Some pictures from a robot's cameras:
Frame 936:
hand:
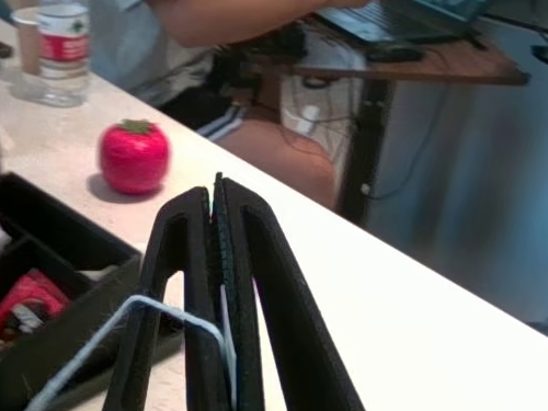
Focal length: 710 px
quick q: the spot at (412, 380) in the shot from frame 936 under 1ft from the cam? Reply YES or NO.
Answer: NO.
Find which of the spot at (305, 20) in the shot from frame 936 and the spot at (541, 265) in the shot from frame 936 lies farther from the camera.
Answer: The spot at (541, 265) in the shot from frame 936.
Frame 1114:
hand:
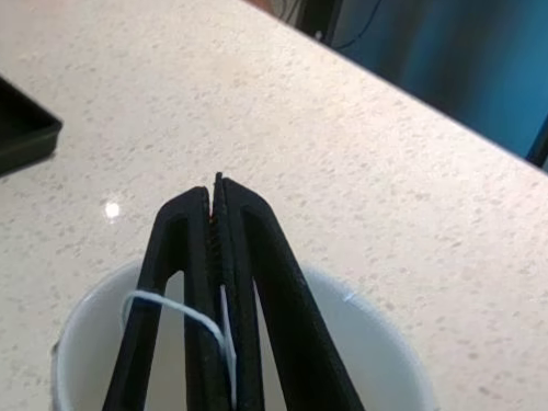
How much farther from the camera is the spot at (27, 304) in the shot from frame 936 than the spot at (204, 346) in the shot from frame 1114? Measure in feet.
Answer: 1.2ft.
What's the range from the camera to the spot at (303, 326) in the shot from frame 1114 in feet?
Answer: 0.3ft.
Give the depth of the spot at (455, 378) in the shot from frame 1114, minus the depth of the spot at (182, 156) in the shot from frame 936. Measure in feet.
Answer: -1.6ft.
